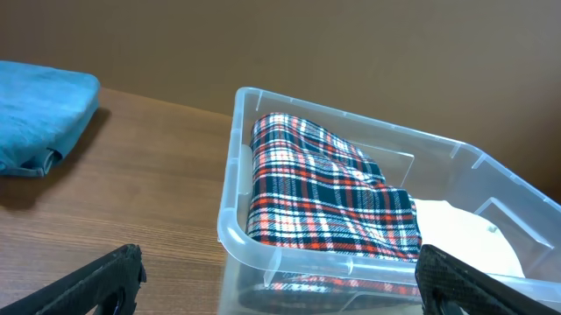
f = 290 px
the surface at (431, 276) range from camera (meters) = 0.086
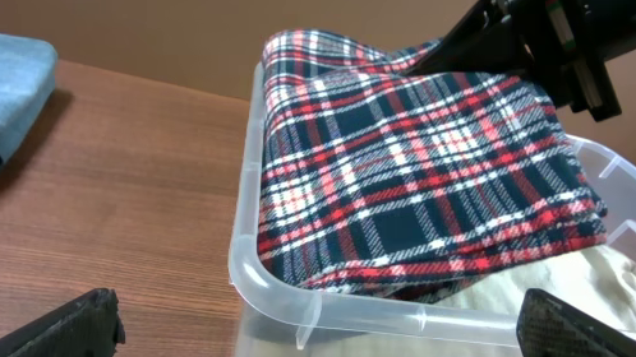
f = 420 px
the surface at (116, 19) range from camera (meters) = 0.524
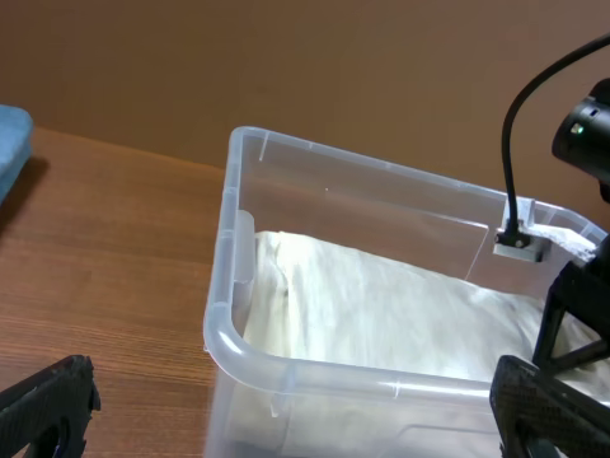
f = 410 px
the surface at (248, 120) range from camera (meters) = 0.569
